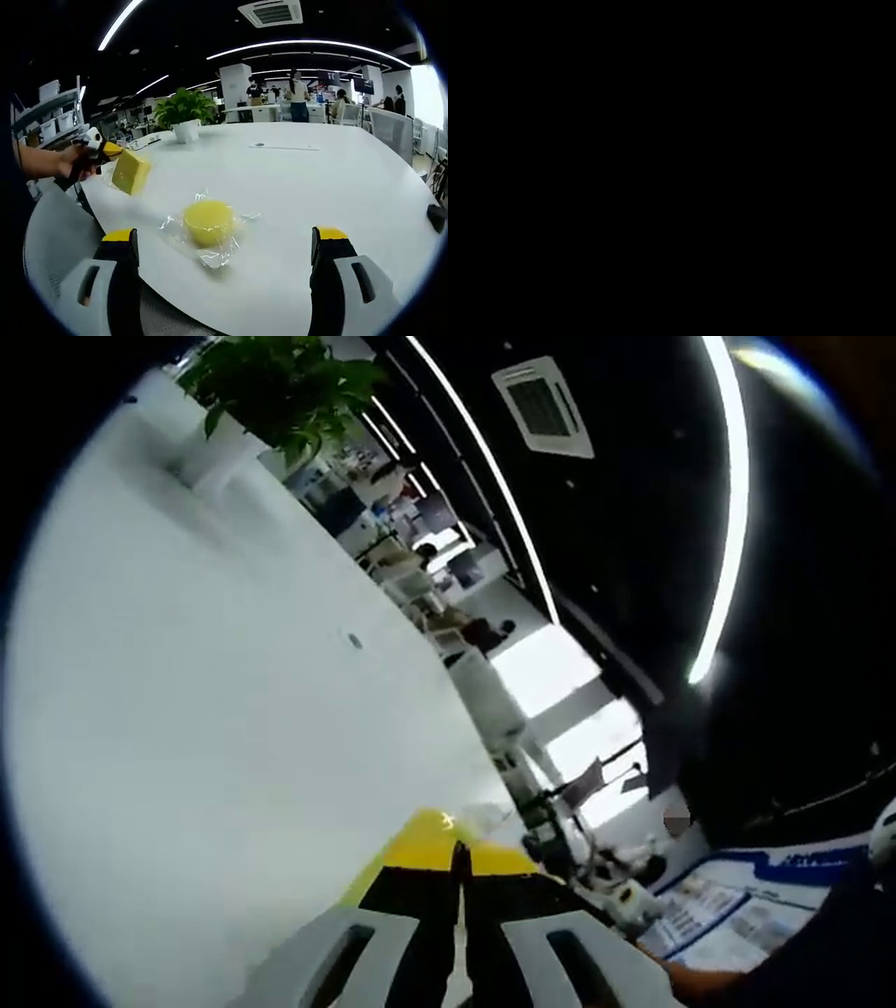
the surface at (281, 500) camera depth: 53 cm
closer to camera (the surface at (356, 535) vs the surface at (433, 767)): the surface at (433, 767)
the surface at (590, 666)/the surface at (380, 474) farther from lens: the surface at (590, 666)
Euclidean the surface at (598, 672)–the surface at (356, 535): 421 cm
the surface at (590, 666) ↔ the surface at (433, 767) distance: 489 cm
